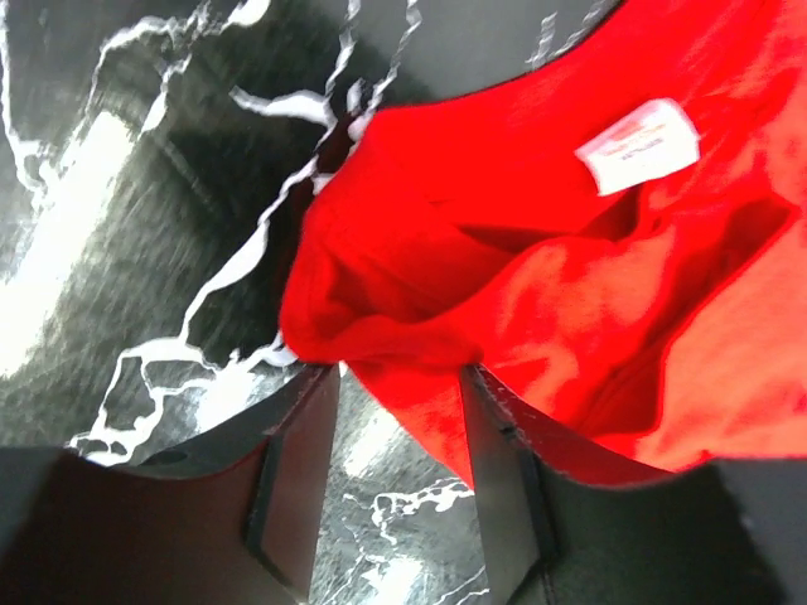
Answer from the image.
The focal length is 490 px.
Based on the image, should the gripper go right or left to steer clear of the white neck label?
left

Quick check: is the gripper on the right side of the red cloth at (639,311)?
no

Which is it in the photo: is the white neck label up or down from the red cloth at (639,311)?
up

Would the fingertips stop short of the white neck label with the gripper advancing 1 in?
yes

